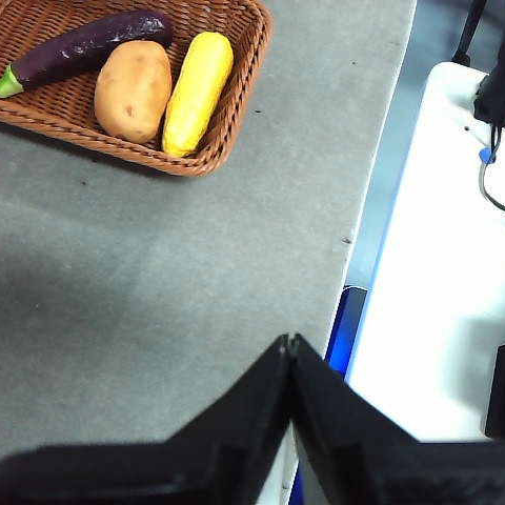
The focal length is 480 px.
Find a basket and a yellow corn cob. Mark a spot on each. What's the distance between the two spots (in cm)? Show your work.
Basket: at (230, 117), depth ≈ 40.8 cm
Yellow corn cob: at (199, 88), depth ≈ 42.0 cm
Difference across the image ≈ 4.0 cm
Depth difference = 42.0 - 40.8 = 1.2 cm
Total distance = sqrt(difference across the image^2 + depth difference^2) = sqrt(4.0^2 + 1.2^2) = 4.2 cm
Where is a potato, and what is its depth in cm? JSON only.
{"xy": [133, 92], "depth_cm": 40.3}
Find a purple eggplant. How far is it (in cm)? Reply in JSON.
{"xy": [83, 47], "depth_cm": 43.0}
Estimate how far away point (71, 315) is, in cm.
40.3
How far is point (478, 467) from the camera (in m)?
0.053
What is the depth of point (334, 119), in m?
0.496
